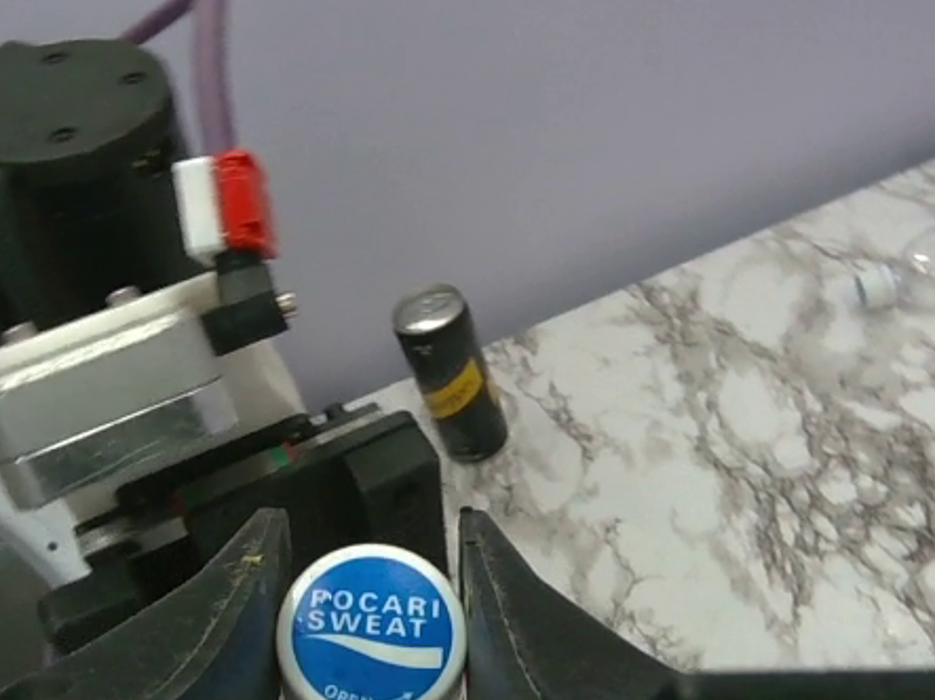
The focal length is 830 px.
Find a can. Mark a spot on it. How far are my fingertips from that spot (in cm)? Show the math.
Where the fingertips would meet: pixel (376, 529), depth ≈ 14.9 cm
Can: pixel (435, 329), depth ≈ 57.4 cm
Ahead = object depth − fingertip depth = 57.4 − 14.9 = 42.5 cm
Right of the fingertips ≈ 2.3 cm
Down from the fingertips ≈ -8.2 cm
Straight-line distance = √(ahead² + right² + down²) = √(42.5² + 2.3² + (-8.2)²) = 43.3 cm
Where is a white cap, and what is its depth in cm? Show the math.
Position in the image: (370, 620)
Edge pixels: (279, 658), (463, 658)
Apparent size = 463 − 279 = 184 px
Physical size ≈ 2.7 cm
Distance from the camera = focal length × physical size / apparent size = 830 × 2.7 / 184 = 12.2 cm
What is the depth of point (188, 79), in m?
0.605
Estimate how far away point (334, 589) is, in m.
0.129
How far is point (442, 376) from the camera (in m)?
0.600
